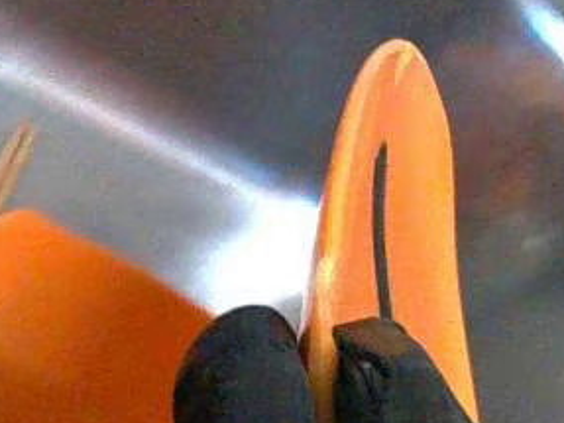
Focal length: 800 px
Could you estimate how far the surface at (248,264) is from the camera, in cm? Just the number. 34.0
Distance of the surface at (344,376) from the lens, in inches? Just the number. 3.2
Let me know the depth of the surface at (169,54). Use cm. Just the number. 29.7
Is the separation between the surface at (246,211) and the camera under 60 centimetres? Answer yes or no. yes
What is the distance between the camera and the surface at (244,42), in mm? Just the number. 298
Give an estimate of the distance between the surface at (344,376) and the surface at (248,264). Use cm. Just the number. 26.0
